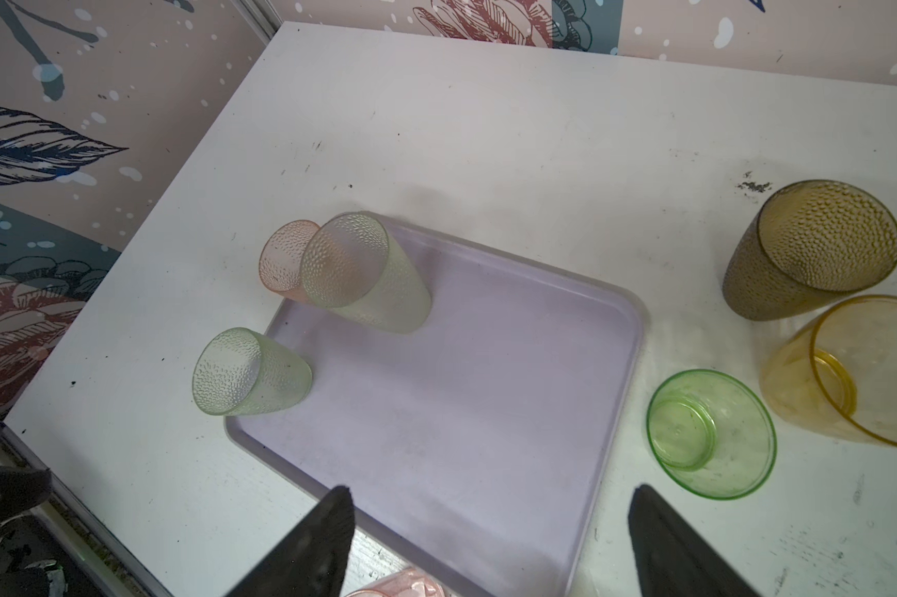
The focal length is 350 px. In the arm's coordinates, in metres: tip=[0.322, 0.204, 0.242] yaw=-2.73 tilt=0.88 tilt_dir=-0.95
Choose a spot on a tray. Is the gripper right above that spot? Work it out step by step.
Tray: pixel (461, 419)
Spot straight below the gripper: (552, 468)
Offset right in the image ≈ -0.082 m
Offset up in the image ≈ 0.039 m
Image right, in the arm's axes = (cos(yaw), sin(yaw)) = (cos(-2.73), sin(-2.73)) = (-0.916, -0.400)
Image up, in the arm's axes = (-sin(yaw), cos(yaw)) = (0.400, -0.916)
Move = offset right × image right + offset up × image up = -0.082 × (-0.916, -0.400) + 0.039 × (0.400, -0.916) = (0.091, -0.003) m
New position = tip + move = (0.322, 0.204) + (0.091, -0.003) = (0.413, 0.201) m
Distance to move = √(0.091² + (-0.003)²) = 0.091 m
Lined up (within 0.02 m)? 0.091 ≥ 0.02, so no
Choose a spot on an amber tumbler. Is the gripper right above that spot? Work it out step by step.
Amber tumbler: pixel (819, 246)
Spot straight below the gripper: (552, 468)
Offset right in the image ≈ 0.216 m
Offset up in the image ≈ 0.148 m
Image right, in the arm's axes = (cos(yaw), sin(yaw)) = (cos(-2.73), sin(-2.73)) = (-0.916, -0.400)
Image up, in the arm's axes = (-sin(yaw), cos(yaw)) = (0.400, -0.916)
Move = offset right × image right + offset up × image up = 0.216 × (-0.916, -0.400) + 0.148 × (0.400, -0.916) = (-0.139, -0.222) m
New position = tip + move = (0.322, 0.204) + (-0.139, -0.222) = (0.183, -0.018) m
Distance to move = √((-0.139)² + (-0.222)²) = 0.262 m
Lined up (within 0.02 m)? 0.262 ≥ 0.02, so no
